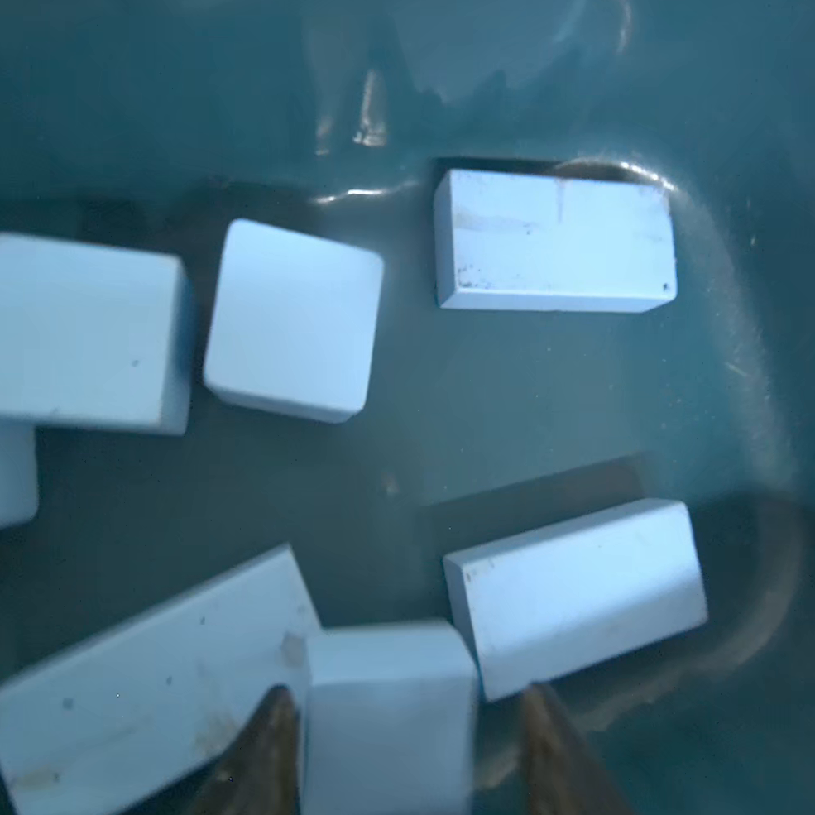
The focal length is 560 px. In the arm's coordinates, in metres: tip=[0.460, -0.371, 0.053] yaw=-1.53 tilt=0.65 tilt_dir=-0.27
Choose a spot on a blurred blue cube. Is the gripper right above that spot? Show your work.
Blurred blue cube: at (386, 727)
Going straight down, the gripper lands at: (409, 710)
Offset right in the picture ≈ -0.004 m
Offset up in the picture ≈ -0.003 m
Picture right, in the arm's axes = (cos(yaw), sin(yaw)) = (cos(-1.53), sin(-1.53)) = (0.041, -0.999)
Picture up, in the arm's axes = (-sin(yaw), cos(yaw)) = (0.999, 0.041)
Move = offset right * picture right + offset up * picture up = -0.004 * (0.041, -0.999) + (-0.003) * (0.999, 0.041) = (-0.003, 0.004) m
Target = tip + move = (0.460, -0.371) + (-0.003, 0.004) = (0.457, -0.367) m
Distance to move = sqrt((-0.003)^2 + 0.004^2) = 0.005 m
Lined up (within 0.02 m)? 0.005 < 0.02, so yes
